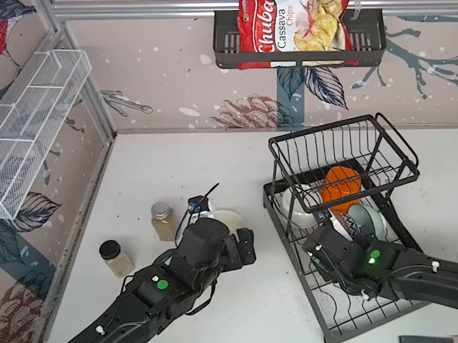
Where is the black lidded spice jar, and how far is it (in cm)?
(109, 248), 86.5 cm
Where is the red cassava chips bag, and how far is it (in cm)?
(268, 19), 87.8 cm
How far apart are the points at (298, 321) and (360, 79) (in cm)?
70.1
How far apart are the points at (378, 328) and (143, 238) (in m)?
0.603
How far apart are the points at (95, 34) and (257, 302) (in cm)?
80.0
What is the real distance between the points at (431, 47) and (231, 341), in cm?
91.2
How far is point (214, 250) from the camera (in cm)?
59.5
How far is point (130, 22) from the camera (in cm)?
100.3
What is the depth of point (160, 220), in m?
0.919
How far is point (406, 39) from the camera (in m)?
1.040
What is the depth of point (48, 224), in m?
0.965
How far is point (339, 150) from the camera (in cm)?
89.1
